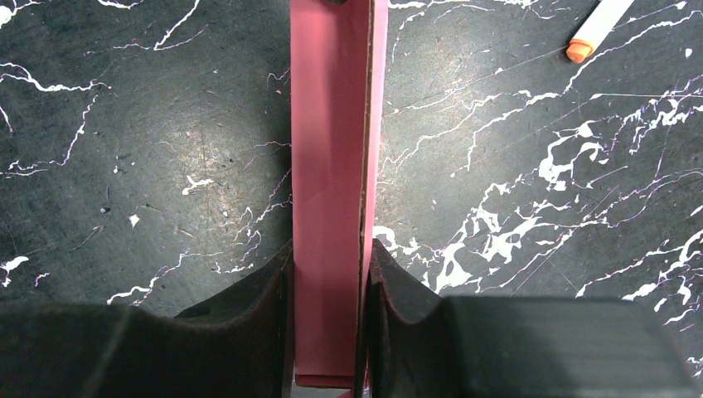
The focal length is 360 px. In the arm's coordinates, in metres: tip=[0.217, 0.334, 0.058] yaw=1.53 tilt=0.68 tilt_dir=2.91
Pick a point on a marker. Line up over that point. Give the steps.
Marker: at (601, 21)
Going straight down, the gripper lands at: (333, 245)
Offset right in the image ≈ 0.143 m
Offset up in the image ≈ 0.101 m
Image right, in the arm's axes = (cos(yaw), sin(yaw)) = (cos(1.53), sin(1.53)) = (0.041, 0.999)
Image up, in the arm's axes = (-sin(yaw), cos(yaw)) = (-0.999, 0.041)
Move = offset right * image right + offset up * image up = 0.143 * (0.041, 0.999) + 0.101 * (-0.999, 0.041) = (-0.095, 0.147) m
New position = tip + move = (0.217, 0.334) + (-0.095, 0.147) = (0.122, 0.481) m
Length of the move = sqrt((-0.095)^2 + 0.147^2) = 0.175 m
Lined up before the move (within 0.02 m)? 0.175 >= 0.02, so no
